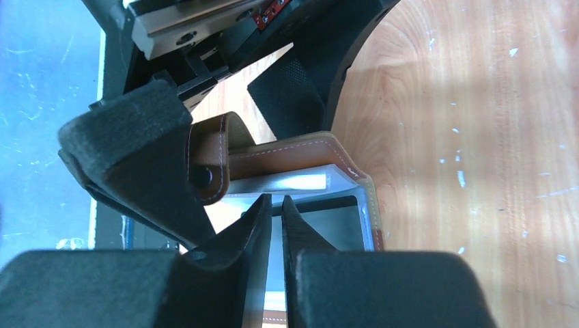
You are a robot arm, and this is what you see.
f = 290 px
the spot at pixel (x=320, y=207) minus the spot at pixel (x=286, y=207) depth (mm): 55
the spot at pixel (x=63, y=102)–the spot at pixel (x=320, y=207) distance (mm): 358
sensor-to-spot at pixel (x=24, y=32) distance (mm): 424
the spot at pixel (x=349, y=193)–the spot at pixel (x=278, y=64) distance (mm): 83
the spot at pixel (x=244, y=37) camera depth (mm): 104
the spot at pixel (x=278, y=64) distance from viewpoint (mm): 154
